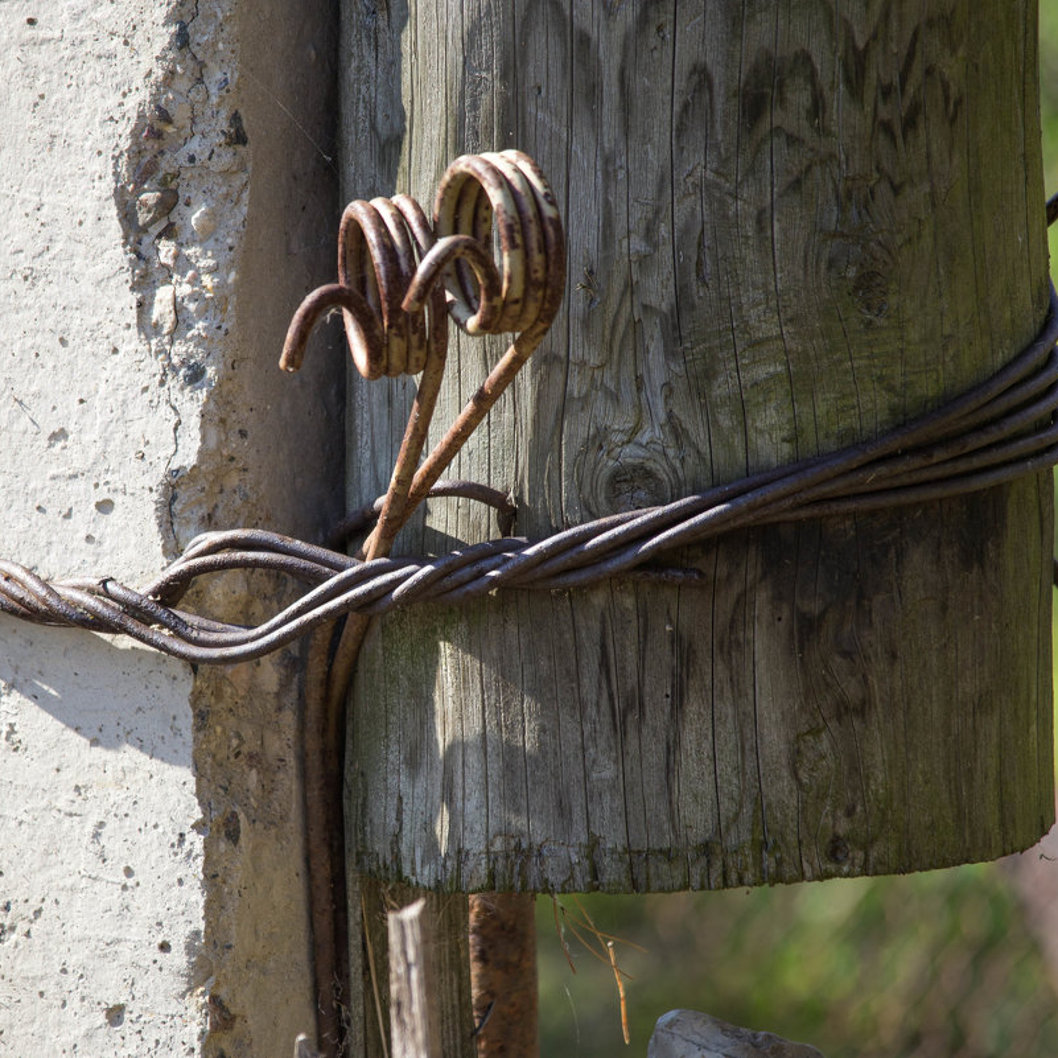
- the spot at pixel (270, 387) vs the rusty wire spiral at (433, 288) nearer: rusty wire spiral at (433, 288)
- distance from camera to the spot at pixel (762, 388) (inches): 27.1
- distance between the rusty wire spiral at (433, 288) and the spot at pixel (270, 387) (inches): 5.9
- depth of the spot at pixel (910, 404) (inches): 27.3
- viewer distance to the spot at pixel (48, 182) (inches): 29.1
